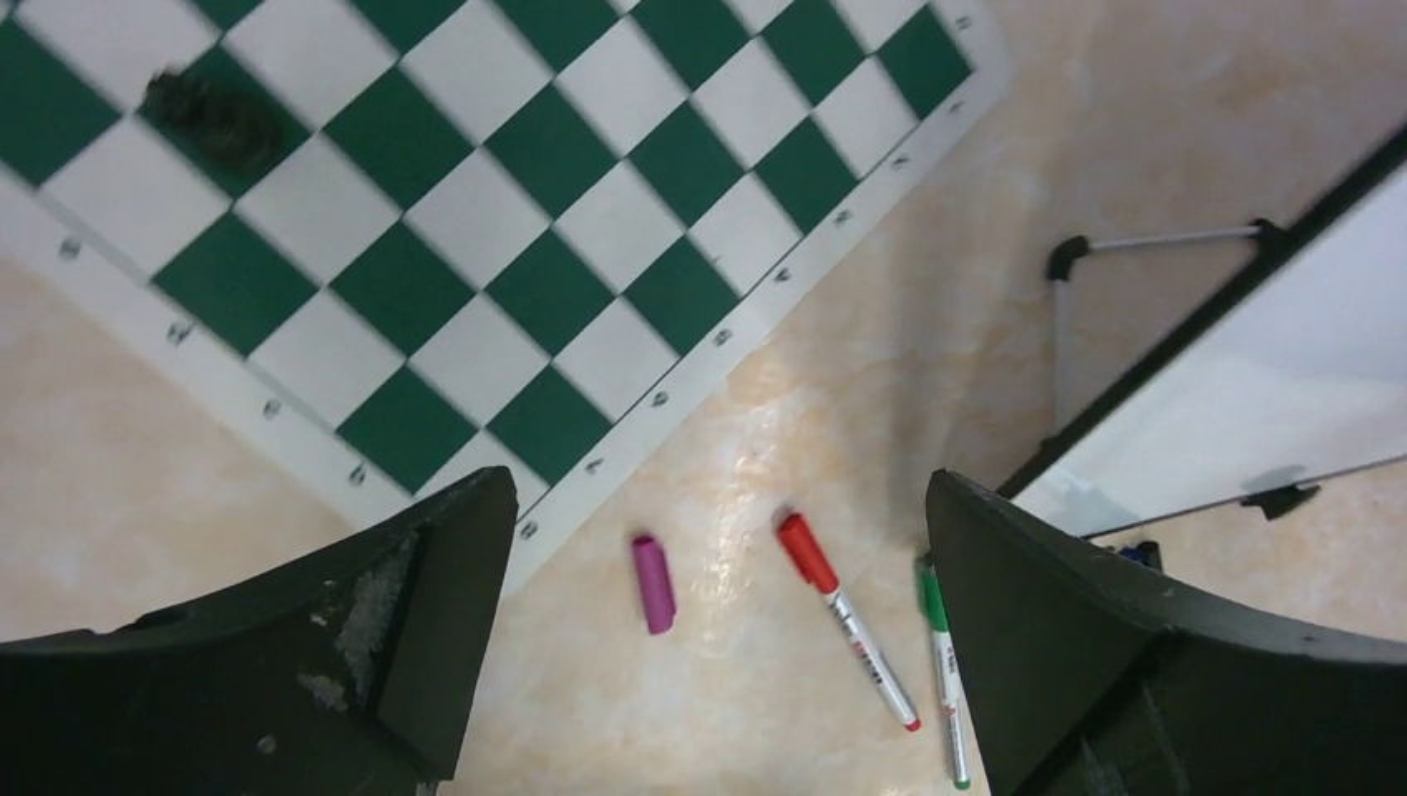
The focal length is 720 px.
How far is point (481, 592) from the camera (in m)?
0.129
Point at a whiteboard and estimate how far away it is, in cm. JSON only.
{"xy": [1258, 407], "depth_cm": 25.3}
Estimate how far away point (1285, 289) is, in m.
0.173
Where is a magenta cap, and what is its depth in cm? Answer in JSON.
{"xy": [652, 571], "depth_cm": 30.1}
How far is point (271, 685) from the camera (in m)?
0.067
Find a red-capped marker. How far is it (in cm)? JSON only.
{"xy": [793, 534], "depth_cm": 31.9}
